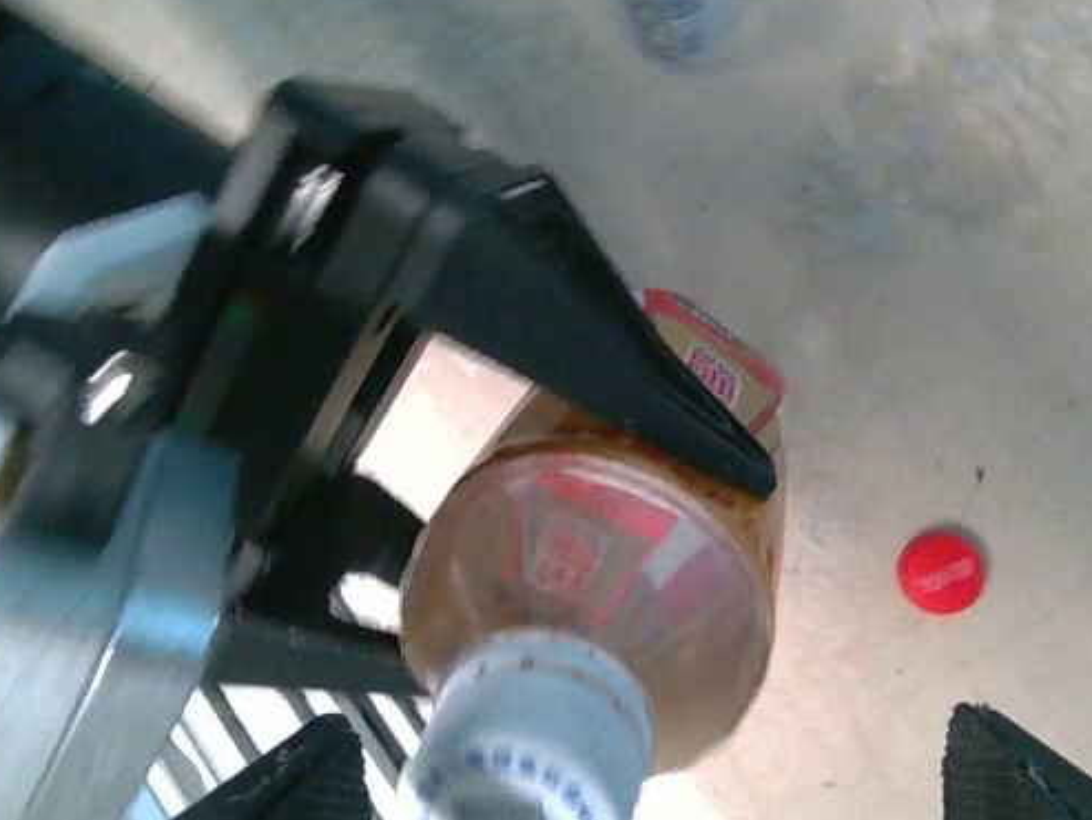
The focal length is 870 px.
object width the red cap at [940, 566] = 0.030 metres
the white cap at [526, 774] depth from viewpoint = 0.100 metres
